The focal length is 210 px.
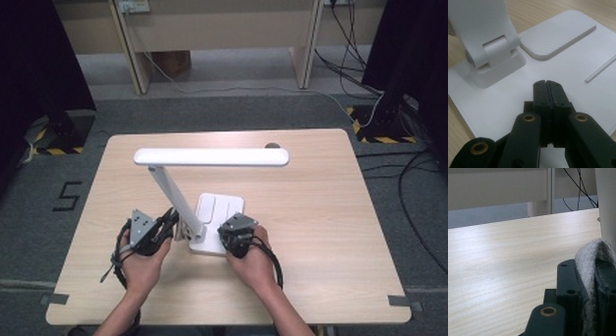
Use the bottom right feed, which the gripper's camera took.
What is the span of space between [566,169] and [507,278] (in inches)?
60.55

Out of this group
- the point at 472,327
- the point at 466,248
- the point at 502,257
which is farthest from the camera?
the point at 466,248

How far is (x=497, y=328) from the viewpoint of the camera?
225 millimetres

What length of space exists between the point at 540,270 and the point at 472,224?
2007mm

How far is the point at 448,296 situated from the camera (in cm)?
27.7

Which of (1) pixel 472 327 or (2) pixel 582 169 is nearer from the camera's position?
(1) pixel 472 327

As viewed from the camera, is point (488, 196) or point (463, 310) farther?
point (488, 196)

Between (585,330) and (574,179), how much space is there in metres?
1.769

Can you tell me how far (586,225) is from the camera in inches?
18.07

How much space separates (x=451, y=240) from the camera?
416 mm

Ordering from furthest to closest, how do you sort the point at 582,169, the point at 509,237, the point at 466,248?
the point at 582,169, the point at 509,237, the point at 466,248

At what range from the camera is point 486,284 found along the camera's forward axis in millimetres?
293

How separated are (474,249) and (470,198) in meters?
1.282

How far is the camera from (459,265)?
338 mm

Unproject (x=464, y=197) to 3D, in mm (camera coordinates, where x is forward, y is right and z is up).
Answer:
(1558, -449, 365)

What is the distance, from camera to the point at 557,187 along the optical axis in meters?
1.715

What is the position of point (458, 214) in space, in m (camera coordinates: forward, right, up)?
(2.453, -0.769, 0.395)

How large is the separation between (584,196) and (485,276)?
5.463ft

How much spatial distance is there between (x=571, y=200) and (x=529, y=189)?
72.9 centimetres

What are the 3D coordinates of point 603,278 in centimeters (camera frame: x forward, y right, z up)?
(8.4, 3.0, -1.1)

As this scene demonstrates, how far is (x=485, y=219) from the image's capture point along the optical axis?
7.658ft

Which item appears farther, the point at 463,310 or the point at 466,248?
the point at 466,248

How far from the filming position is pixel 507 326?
0.226m
